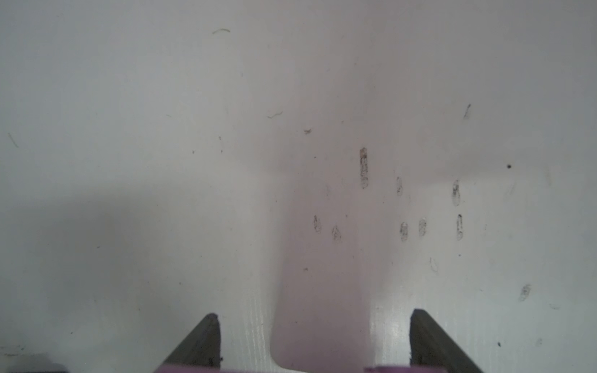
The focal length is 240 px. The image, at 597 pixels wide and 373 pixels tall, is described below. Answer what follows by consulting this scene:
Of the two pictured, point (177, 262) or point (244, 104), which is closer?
point (244, 104)

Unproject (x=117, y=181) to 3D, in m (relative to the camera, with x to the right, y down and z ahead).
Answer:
(-0.121, -0.003, 0.165)

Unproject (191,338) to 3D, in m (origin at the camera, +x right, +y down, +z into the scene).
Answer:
(-0.034, 0.045, 0.076)

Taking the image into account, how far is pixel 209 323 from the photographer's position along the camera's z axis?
0.271ft

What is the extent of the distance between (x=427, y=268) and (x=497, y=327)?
56 millimetres

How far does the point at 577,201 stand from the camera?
12.7 cm

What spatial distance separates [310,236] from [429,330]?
84 mm

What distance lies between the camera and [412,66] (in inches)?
5.12

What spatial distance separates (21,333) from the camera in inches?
7.76

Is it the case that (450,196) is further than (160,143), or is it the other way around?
(160,143)

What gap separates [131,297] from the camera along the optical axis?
0.177m

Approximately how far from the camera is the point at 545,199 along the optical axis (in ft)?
0.423

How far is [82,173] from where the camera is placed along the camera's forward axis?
16.8 centimetres

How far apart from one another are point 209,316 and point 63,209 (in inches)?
6.43

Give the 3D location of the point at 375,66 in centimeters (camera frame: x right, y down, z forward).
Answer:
(4.3, -6.2, 13.3)

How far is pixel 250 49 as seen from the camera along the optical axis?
0.463 feet

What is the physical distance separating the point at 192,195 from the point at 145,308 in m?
0.090

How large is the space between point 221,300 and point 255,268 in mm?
35

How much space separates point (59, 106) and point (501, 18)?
0.265m

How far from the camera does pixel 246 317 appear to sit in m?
0.166
